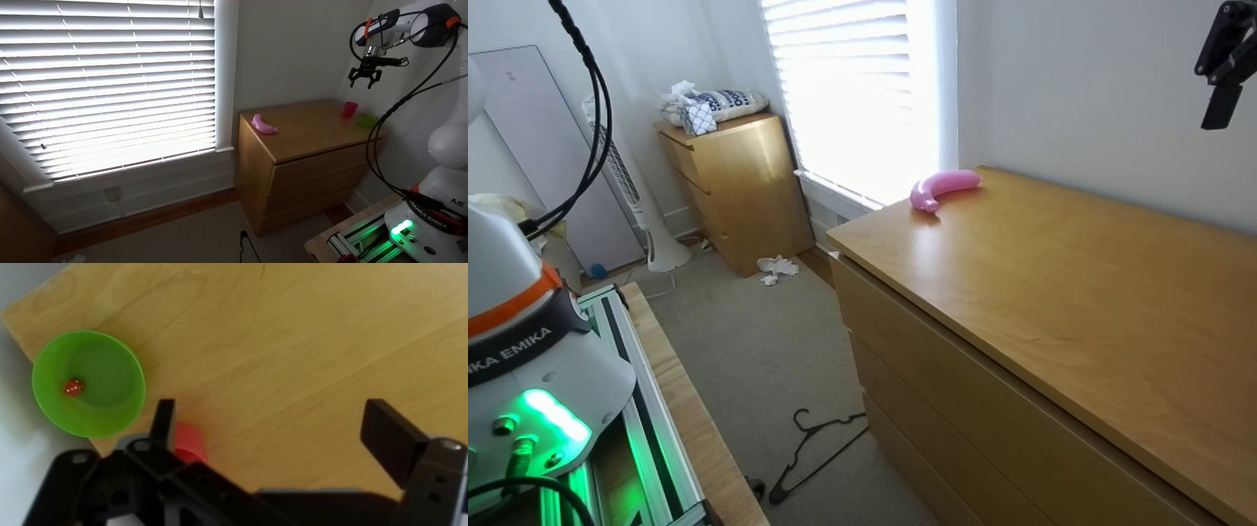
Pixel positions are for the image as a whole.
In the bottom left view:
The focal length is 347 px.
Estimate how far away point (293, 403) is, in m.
0.418
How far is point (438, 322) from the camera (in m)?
0.389
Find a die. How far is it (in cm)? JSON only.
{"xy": [74, 388], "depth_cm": 40.3}
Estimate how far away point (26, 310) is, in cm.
38.8
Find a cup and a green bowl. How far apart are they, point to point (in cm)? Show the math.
Cup: pixel (189, 440), depth ≈ 36.8 cm
Green bowl: pixel (113, 417), depth ≈ 40.4 cm
Gap in the image plane ≈ 9.1 cm
Depth gap = 40.4 − 36.8 = 3.6 cm
Distance = √(gap in the image plane² + depth gap²) = √(9.1² + 3.6²) = 9.8 cm
